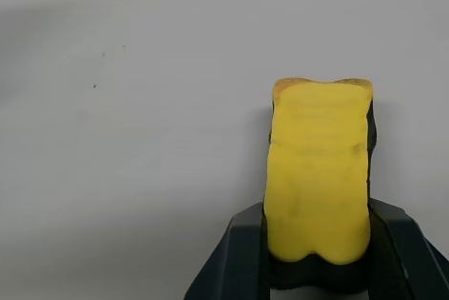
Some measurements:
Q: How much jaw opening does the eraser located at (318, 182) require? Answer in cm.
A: 2.5 cm
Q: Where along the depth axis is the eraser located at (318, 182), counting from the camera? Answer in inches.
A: 3.5 in
